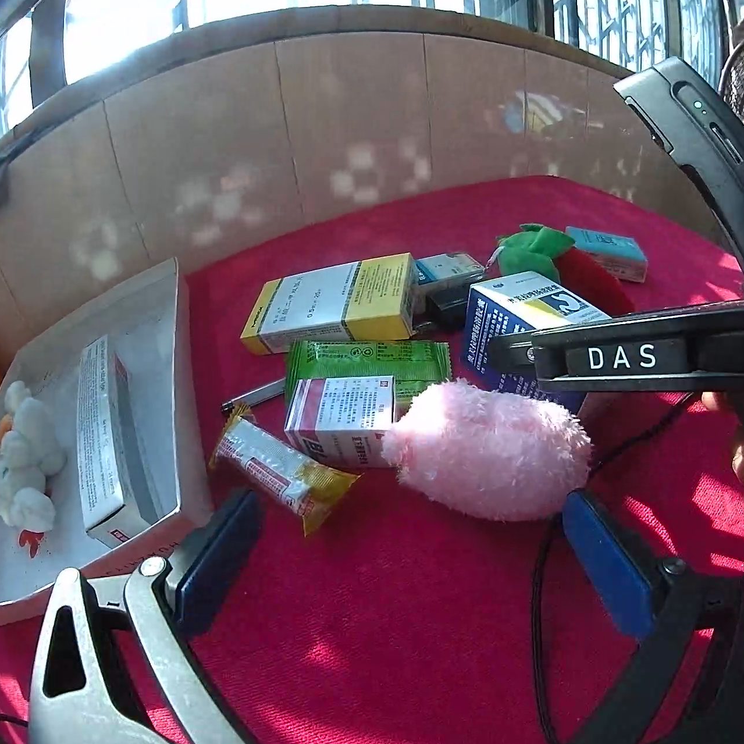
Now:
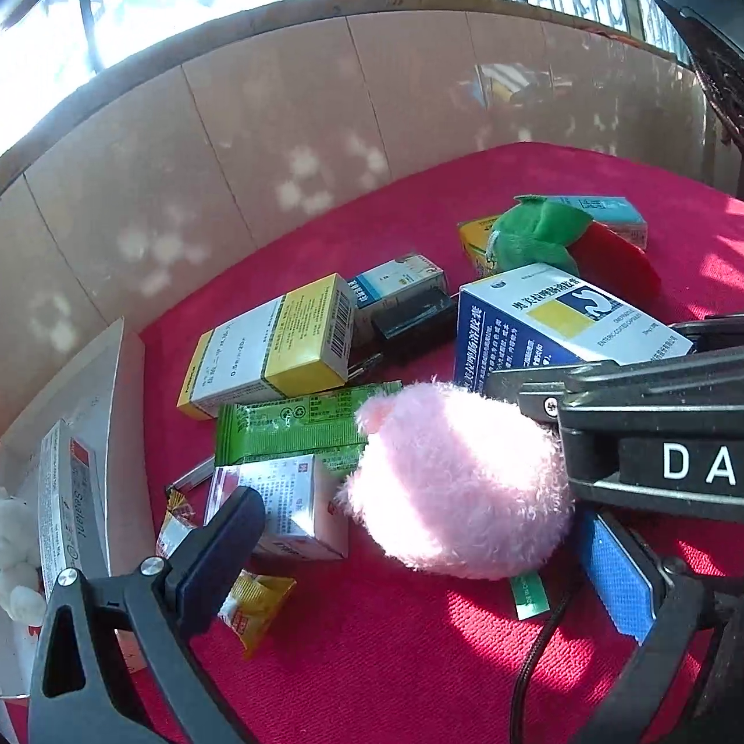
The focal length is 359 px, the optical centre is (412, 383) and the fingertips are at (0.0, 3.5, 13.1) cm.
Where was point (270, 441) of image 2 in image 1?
[342, 369]
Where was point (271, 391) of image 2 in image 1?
[344, 334]
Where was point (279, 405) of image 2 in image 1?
[348, 345]
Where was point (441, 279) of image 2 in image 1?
[482, 275]
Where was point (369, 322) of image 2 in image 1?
[424, 297]
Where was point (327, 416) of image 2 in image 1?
[391, 358]
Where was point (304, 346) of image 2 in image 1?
[384, 303]
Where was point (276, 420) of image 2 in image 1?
[346, 356]
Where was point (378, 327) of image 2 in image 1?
[434, 301]
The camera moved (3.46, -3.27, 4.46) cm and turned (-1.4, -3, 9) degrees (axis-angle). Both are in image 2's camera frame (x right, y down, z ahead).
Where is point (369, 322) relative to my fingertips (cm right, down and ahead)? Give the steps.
In image 1: (424, 297)
Lens distortion: small
Without the rotation = (424, 297) rotated by (1.4, 3, -9) degrees = (428, 285)
Disparity in x = 428 - 369 = 59 px
Pixels from centre = 428 - 412 = 16 px
Depth = (focal length * move right - pixels from centre * move ahead) / disparity = (359 * 3.46 - 16 * 4.46) / 59 = (1242.14 - 71.36) / 59 = 1170.78 / 59 = 19.8 cm
Right of the camera = (x - centre x) * depth / focal length = (369 - 412) * 19.8 / 359 = -2.4 cm
Down from the camera = (y - centre y) * depth / focal length = (322 - 383) * 19.8 / 359 = -3.4 cm
From the fingertips = (right, down, depth) - fingertips = (-2.4, -3.4, 19.8) - (0.0, 3.5, 13.1) = (-2.4, -6.9, 6.7) cm
Between the fingers? no
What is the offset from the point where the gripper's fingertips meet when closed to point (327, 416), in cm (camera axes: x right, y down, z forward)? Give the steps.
In image 1: (391, 358)
Lens distortion: small
Without the rotation = (391, 358) rotated by (1.4, 3, -9) degrees = (405, 351)
Disparity in x = 405 - 327 = 78 px
Pixels from centre = 405 - 412 = -7 px
Depth = (focal length * move right - pixels from centre * move ahead) / disparity = (359 * 3.46 - (-7) * 4.46) / 78 = (1242.14 - (-31.22)) / 78 = 1273.36 / 78 = 16.3 cm
Right of the camera: about -4.0 cm
Down from the camera: about 1.6 cm
From the fingertips = (right, down, depth) - fingertips = (-4.0, 1.6, 16.3) - (0.0, 3.5, 13.1) = (-4.0, -1.9, 3.2) cm
Between the fingers? no
